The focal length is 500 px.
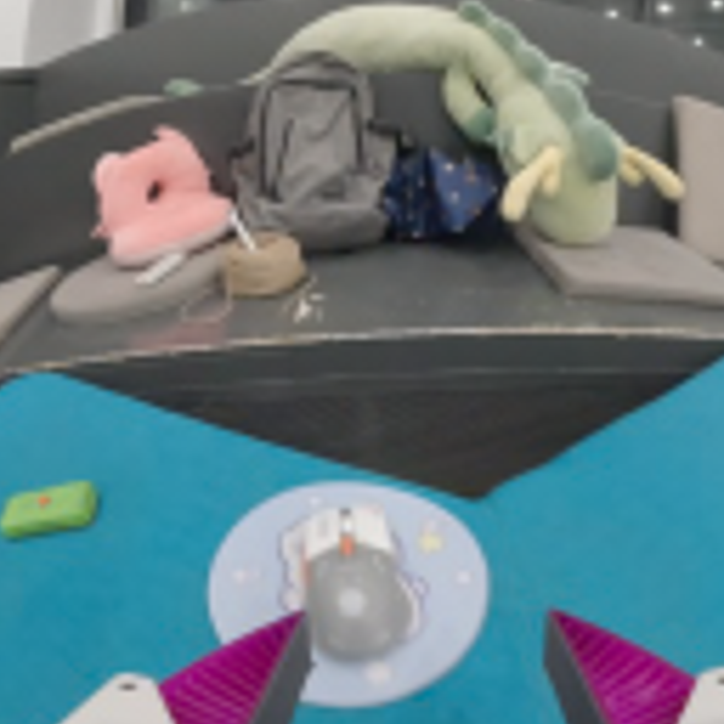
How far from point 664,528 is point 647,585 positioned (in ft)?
0.22

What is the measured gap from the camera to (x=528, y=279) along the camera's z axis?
0.88 m

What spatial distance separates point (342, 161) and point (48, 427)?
29.12 inches

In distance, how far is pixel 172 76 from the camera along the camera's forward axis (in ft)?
4.73

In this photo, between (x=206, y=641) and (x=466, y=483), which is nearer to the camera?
(x=206, y=641)

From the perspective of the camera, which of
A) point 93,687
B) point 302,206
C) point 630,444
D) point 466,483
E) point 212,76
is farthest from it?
point 212,76

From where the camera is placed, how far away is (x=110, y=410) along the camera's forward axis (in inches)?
22.02

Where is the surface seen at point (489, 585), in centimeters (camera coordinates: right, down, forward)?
(8.7, 15.6, 31.5)

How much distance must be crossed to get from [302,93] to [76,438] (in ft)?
2.63

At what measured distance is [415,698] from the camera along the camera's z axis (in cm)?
24.3

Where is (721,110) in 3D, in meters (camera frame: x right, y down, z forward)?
(0.940, -0.760, 0.962)

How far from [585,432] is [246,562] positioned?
0.61 meters

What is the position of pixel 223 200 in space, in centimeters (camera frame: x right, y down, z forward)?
(-31.4, -36.4, 103.8)

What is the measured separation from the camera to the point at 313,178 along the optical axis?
3.145ft

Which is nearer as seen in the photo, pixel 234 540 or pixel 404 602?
pixel 404 602

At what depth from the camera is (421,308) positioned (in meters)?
0.76

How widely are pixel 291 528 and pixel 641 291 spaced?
732 millimetres

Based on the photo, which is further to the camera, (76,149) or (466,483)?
(76,149)

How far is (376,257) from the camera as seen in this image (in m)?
1.01

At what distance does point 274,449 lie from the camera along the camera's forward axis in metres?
0.47

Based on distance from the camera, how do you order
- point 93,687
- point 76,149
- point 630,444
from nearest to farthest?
point 93,687
point 630,444
point 76,149

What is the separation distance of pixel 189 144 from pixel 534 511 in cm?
111.6

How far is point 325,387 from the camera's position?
71.5 centimetres
